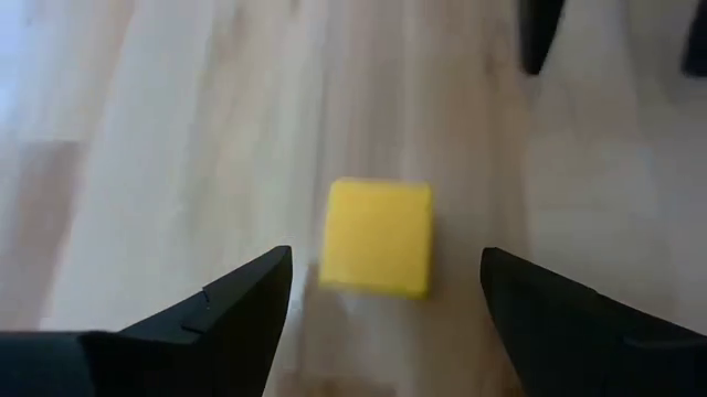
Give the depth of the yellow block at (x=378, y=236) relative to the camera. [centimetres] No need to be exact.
10 cm.
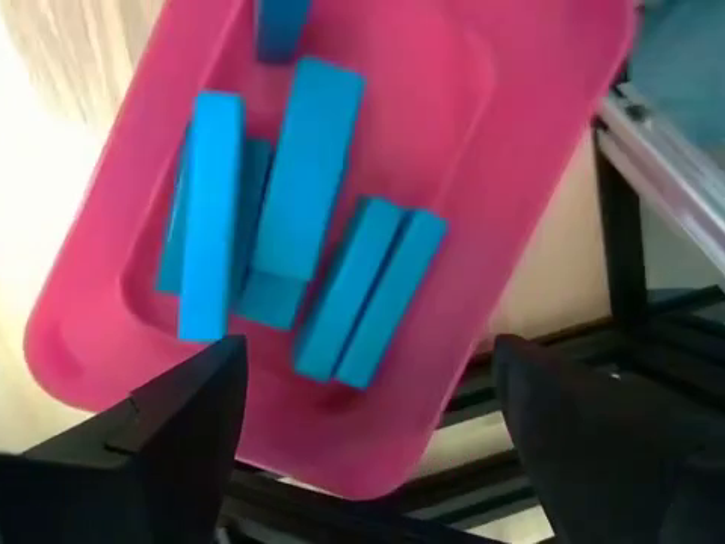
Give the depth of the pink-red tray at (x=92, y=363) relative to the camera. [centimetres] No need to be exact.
15 cm.
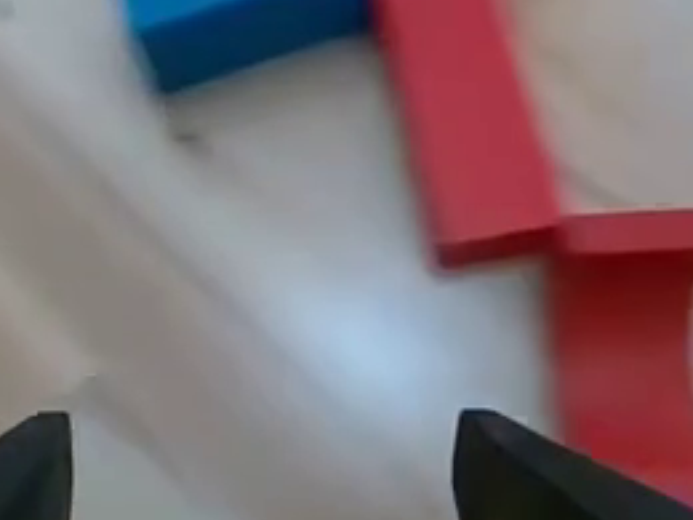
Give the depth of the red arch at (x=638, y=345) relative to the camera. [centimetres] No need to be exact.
19 cm.
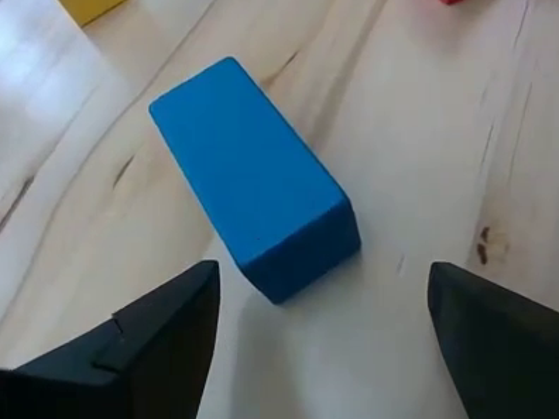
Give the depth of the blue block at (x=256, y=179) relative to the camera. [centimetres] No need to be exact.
11 cm.
